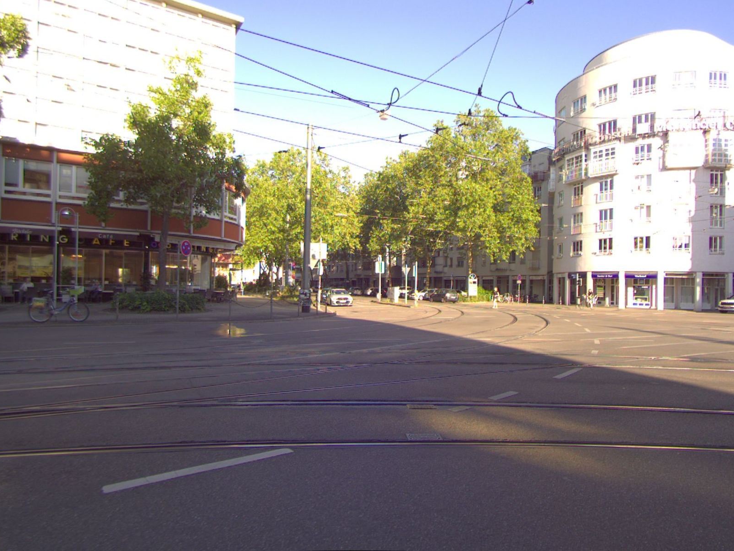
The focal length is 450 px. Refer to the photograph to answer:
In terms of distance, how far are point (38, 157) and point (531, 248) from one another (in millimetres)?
54653

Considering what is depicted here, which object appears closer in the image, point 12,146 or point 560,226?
point 12,146

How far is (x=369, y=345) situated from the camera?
10.6 m

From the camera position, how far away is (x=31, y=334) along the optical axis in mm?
11618

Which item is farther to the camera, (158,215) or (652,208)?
(652,208)

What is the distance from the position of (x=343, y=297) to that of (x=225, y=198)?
1227 cm

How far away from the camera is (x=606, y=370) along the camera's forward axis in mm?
8015

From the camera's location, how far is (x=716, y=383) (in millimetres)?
7108

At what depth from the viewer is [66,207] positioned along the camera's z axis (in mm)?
23455

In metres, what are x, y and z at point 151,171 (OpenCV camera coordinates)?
(-9.30, -4.28, 19.32)

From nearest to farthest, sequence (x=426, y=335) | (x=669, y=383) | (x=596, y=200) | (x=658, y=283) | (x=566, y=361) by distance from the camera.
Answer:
1. (x=669, y=383)
2. (x=566, y=361)
3. (x=426, y=335)
4. (x=658, y=283)
5. (x=596, y=200)

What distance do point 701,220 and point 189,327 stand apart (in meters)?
45.4

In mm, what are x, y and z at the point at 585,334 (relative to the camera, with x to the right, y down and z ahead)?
(6773, 1767, 14128)

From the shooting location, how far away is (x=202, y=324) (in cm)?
1524

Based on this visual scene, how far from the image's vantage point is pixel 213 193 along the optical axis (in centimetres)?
2412

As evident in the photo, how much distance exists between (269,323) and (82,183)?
15.5m

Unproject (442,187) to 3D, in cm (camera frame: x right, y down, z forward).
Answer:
(873, -985, 5270)

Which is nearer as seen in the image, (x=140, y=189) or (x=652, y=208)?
(x=140, y=189)

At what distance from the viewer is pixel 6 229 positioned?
882 inches

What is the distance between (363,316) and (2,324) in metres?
13.2

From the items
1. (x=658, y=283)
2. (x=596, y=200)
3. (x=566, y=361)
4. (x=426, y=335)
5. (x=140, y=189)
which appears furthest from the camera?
(x=596, y=200)

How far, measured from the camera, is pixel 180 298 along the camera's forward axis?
2099 centimetres

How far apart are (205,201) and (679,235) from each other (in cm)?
4109
